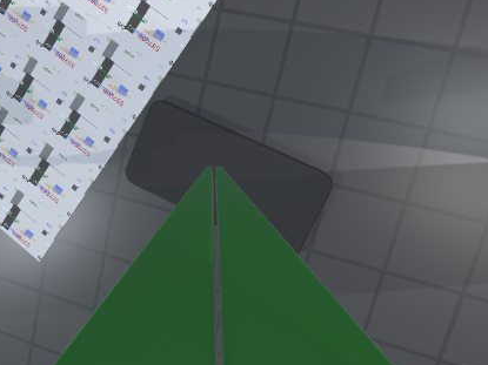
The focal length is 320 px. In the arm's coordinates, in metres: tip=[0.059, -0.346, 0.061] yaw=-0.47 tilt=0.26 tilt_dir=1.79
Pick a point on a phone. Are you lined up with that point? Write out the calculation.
Phone: at (249, 162)
Where the gripper would land: (231, 158)
Gap right in the picture ≈ 0.014 m
Gap up in the picture ≈ -0.003 m
Picture right, in the arm's axes = (cos(yaw), sin(yaw)) = (cos(-0.47), sin(-0.47)) = (0.892, -0.453)
Picture up, in the arm's axes = (-sin(yaw), cos(yaw)) = (0.453, 0.892)
Move = gap right · picture right + gap up · picture up = 0.014 · (0.892, -0.453) + (-0.003) · (0.453, 0.892) = (0.011, -0.009) m
New position = tip + move = (0.059, -0.346) + (0.011, -0.009) = (0.070, -0.355) m
Length of the move = √(0.011² + (-0.009)²) = 0.014 m
Lined up (within 0.02 m)? 0.014 < 0.02, so yes
